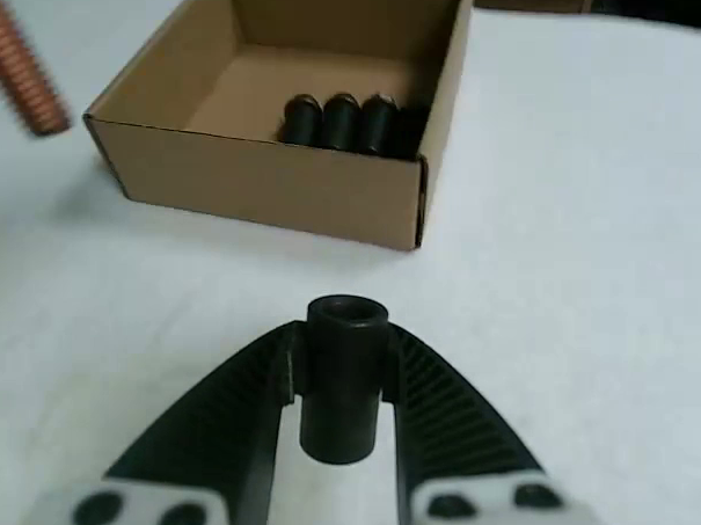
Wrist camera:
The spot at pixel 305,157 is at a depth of 21.8 cm.
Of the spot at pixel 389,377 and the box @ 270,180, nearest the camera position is the spot at pixel 389,377.
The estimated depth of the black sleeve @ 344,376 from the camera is 12.6 cm.
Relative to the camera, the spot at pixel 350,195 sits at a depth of 23.0 cm.
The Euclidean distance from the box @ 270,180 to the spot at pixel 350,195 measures 3.6 cm.
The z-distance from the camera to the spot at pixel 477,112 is 31.0 cm.
